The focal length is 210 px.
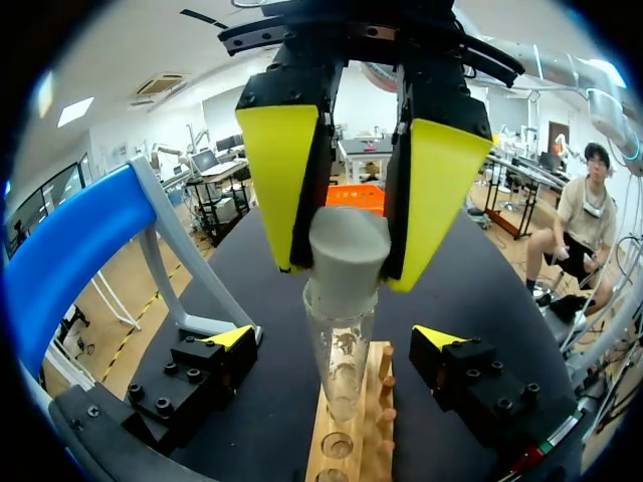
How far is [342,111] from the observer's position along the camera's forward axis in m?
4.127

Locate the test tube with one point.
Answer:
(341, 351)

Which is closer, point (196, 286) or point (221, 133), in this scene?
point (196, 286)

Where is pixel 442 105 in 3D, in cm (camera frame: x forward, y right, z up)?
(6.1, 4.4, 5.8)

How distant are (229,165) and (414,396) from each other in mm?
2285

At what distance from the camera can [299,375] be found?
0.749 ft

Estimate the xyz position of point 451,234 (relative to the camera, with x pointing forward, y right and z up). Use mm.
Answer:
(461, 292, 41)

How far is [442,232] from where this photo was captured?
6.7 centimetres

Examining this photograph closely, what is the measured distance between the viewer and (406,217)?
69 millimetres

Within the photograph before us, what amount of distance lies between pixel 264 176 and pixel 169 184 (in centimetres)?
324.6

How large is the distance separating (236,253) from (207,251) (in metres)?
1.878

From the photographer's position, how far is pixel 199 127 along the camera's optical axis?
4368mm

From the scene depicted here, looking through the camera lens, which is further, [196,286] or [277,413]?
[196,286]

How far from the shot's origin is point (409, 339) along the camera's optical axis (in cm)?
25.5

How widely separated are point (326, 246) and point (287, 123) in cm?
4.6

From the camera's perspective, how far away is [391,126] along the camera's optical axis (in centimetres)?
426.4

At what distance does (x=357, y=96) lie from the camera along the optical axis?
390.1cm

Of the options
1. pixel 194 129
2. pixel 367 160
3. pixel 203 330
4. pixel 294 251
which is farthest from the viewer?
pixel 194 129
